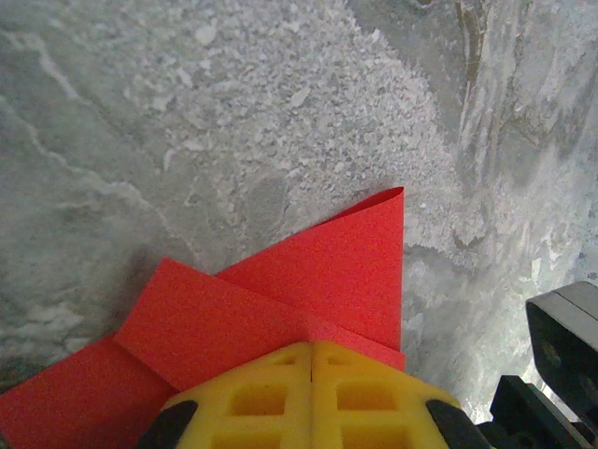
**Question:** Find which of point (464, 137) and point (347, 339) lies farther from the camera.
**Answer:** point (464, 137)

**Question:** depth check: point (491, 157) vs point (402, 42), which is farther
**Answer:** point (491, 157)

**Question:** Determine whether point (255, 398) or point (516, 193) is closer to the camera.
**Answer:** point (255, 398)

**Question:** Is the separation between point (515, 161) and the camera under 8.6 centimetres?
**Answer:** no

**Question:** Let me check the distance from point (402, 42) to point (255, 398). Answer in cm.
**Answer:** 9.3

